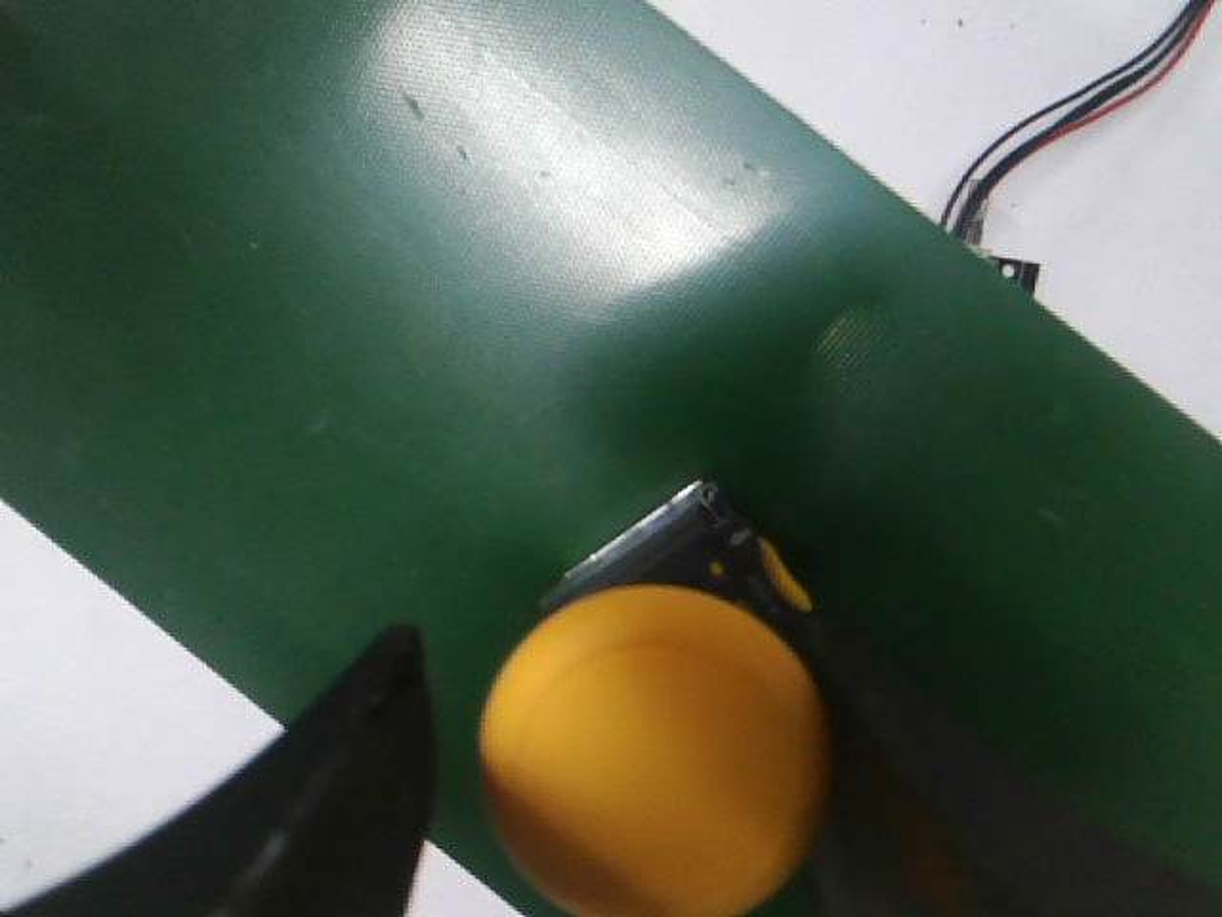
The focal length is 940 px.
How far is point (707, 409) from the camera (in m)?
0.167
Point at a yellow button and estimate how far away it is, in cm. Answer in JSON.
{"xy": [655, 730], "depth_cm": 10.4}
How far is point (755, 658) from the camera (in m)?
0.108
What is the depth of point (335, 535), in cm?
17.6
